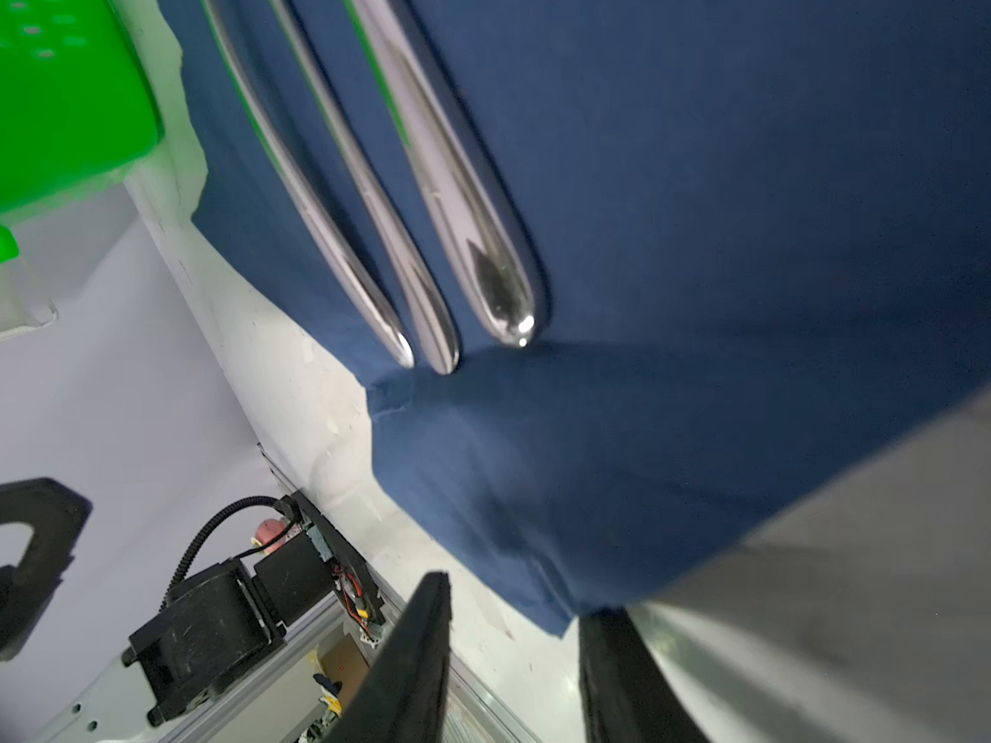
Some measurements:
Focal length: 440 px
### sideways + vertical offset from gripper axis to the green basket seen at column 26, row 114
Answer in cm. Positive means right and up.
[-19.6, 8.5]

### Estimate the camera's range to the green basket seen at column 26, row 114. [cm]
17.8

